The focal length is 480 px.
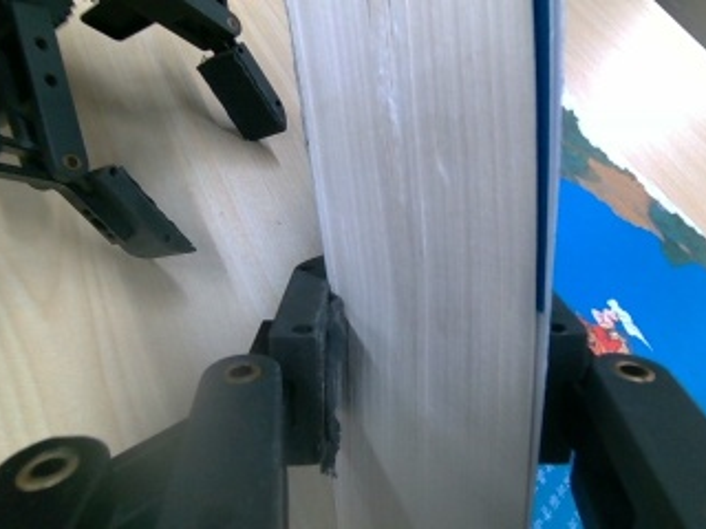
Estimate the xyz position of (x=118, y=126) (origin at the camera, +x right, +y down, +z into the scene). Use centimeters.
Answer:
(-10.7, -6.3, 22.0)

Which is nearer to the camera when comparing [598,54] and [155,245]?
[155,245]

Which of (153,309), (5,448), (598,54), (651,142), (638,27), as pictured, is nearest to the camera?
(5,448)

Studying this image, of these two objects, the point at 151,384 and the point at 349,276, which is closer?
the point at 349,276

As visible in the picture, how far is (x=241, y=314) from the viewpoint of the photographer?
0.191 metres

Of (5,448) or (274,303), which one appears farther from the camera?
(274,303)

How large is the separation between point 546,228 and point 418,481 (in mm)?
49

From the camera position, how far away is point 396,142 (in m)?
0.071

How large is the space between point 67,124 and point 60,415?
92 mm

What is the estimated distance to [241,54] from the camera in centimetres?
20.4

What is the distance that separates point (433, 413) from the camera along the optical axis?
0.078 metres

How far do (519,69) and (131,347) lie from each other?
162 mm

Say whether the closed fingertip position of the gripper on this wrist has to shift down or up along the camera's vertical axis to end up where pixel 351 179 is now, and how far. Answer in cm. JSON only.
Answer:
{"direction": "up", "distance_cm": 2.0}

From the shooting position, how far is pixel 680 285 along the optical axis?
25.3 centimetres

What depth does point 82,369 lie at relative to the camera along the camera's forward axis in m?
0.166

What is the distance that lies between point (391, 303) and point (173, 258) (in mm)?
141

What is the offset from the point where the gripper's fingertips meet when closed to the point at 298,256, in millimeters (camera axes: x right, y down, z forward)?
(-36, -10, 99)

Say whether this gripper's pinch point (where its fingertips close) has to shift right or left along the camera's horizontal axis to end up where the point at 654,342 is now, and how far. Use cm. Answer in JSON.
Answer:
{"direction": "right", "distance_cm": 13.4}

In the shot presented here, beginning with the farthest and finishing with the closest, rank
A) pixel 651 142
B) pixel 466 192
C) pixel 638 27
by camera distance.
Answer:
pixel 638 27
pixel 651 142
pixel 466 192

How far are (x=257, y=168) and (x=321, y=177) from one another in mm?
156

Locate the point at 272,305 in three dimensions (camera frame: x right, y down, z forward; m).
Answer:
(-0.033, 0.017, 0.197)

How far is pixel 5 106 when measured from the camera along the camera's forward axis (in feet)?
0.444

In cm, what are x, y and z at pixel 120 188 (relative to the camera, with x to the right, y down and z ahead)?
(-7.4, -2.4, 15.4)

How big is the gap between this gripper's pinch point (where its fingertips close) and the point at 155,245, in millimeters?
97

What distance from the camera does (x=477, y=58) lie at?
0.202ft

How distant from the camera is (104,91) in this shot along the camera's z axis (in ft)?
0.745

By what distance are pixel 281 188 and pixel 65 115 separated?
0.099 metres
